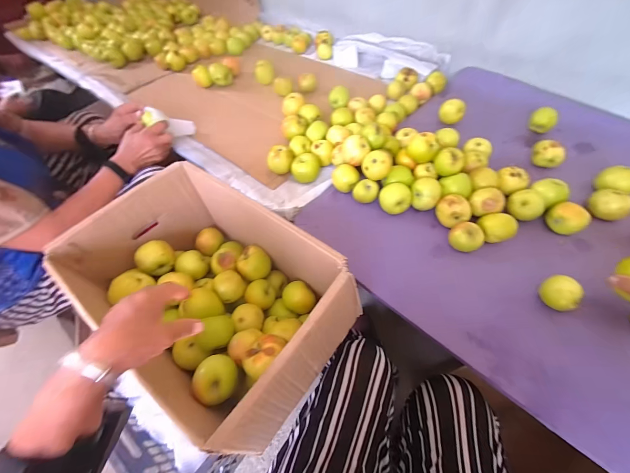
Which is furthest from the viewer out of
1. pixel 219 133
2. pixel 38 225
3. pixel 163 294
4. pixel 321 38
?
pixel 321 38

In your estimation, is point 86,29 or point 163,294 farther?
point 86,29

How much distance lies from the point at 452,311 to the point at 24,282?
84.2 centimetres

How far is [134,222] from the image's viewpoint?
519 mm

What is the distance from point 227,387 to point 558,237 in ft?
2.155

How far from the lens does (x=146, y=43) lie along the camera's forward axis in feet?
3.442

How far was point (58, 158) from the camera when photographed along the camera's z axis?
0.748 meters

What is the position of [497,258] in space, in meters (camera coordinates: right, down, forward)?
(0.355, 0.043, 0.528)

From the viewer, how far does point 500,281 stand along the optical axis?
0.504 meters

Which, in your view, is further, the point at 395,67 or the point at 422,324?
the point at 395,67

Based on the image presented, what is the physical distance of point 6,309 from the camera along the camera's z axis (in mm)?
560

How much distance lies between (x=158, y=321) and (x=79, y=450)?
11.0 cm

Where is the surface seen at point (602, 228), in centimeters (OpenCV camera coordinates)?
(54.7, -1.5, 51.5)

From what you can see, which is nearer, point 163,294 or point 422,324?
point 163,294

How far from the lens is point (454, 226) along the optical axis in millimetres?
522

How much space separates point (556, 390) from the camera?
0.381 metres

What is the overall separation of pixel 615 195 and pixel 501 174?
0.643 ft

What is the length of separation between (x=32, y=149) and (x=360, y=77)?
0.983 m

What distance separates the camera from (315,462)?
1.155ft

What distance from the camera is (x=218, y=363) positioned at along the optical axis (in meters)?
0.400

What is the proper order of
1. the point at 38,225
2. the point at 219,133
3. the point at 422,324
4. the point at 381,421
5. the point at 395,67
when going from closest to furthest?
1. the point at 381,421
2. the point at 422,324
3. the point at 38,225
4. the point at 219,133
5. the point at 395,67

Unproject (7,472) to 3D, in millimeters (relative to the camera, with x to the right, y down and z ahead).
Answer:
(-213, 164, 188)

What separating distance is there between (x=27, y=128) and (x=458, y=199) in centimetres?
100.2
